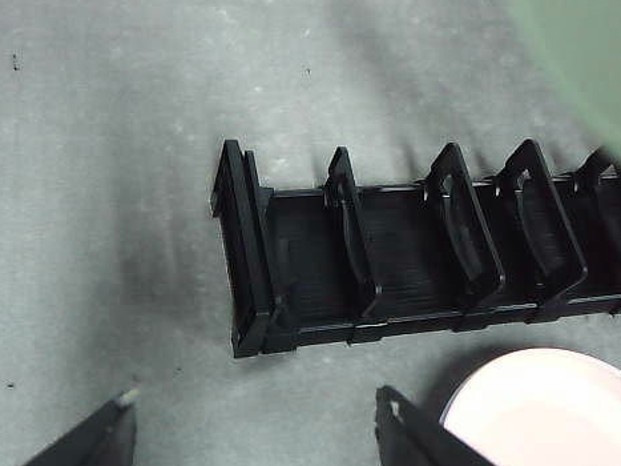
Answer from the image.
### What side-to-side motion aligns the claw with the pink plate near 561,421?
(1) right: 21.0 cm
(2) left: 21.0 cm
1

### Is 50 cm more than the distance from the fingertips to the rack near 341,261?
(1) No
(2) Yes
2

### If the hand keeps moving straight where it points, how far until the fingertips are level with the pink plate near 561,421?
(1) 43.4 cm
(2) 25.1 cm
2

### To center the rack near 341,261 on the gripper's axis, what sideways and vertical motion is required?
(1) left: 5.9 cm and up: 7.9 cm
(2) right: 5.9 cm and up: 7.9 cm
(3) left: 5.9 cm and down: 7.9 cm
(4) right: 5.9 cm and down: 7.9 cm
4

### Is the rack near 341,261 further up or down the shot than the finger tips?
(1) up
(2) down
1

